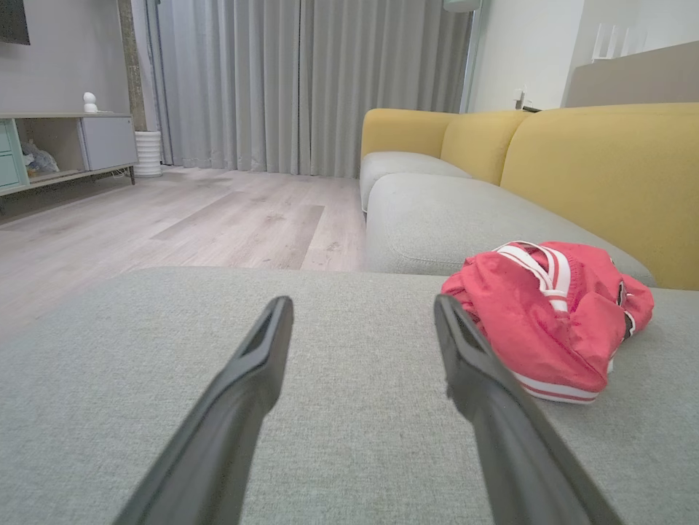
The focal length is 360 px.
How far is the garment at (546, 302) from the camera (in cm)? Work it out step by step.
True size ≈ 12.1 cm
Edges: (488, 252), (611, 360)
Size in the image = √((611 - 488)² + (360 - 252)²) = 164 px
Distance = focal length · true size / size in the image = 360 · 12.1 / 164 = 26.6 cm
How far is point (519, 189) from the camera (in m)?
1.441
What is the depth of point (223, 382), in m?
0.073
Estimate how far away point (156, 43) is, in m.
3.185
